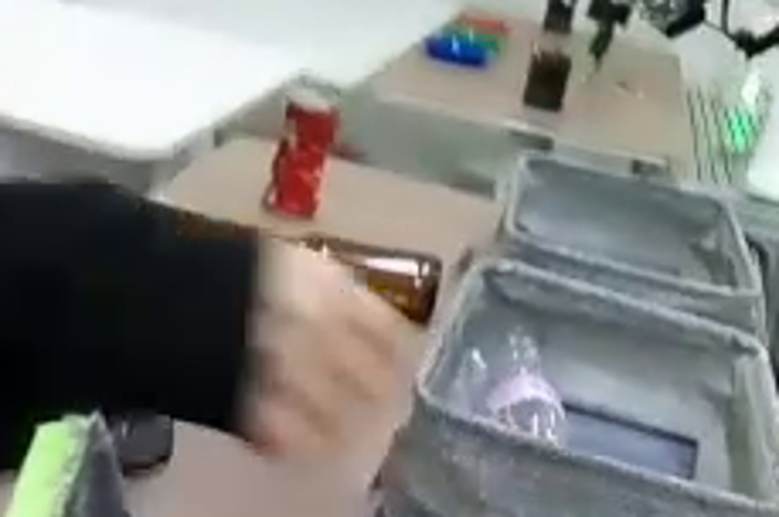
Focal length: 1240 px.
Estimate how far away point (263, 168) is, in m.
1.293
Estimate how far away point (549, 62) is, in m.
2.321
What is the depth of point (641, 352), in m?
0.873
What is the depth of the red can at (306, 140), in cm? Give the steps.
True span ~ 11.9 cm
Edges: (288, 216), (317, 98)
Span in pixels = sqrt((317 - 288)**2 + (216 - 98)**2) = 122 px
Distance from the camera = focal length * true span / span in pixels = 1240 * 11.9 / 122 = 121.0 cm
